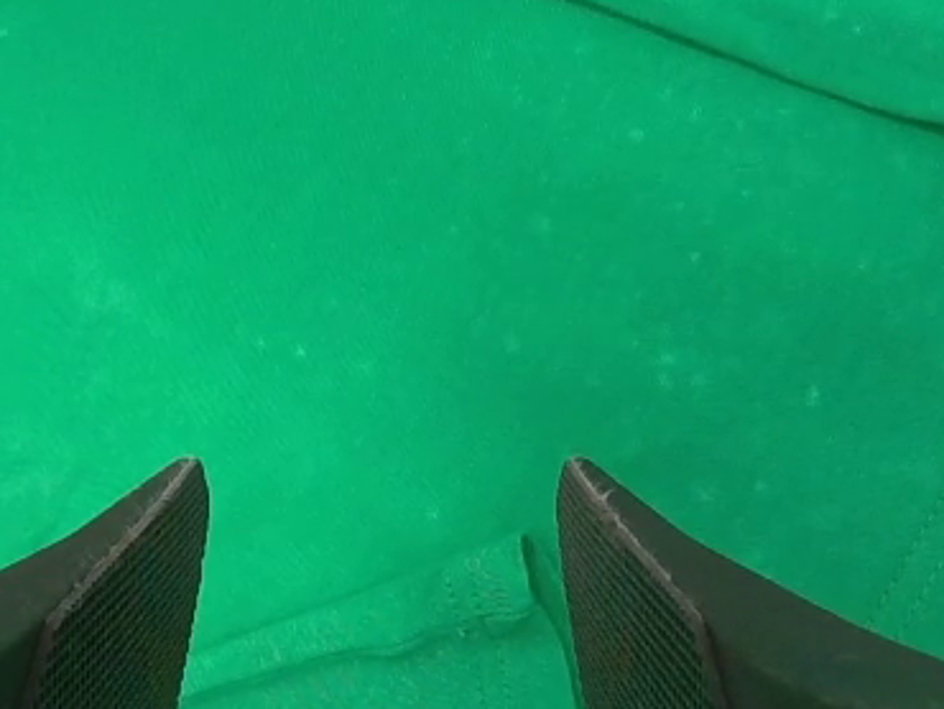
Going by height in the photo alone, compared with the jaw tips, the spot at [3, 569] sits lower.
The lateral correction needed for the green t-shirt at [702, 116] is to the right.
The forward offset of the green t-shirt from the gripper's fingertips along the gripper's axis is 109 millimetres.
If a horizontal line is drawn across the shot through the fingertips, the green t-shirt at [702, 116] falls above it.
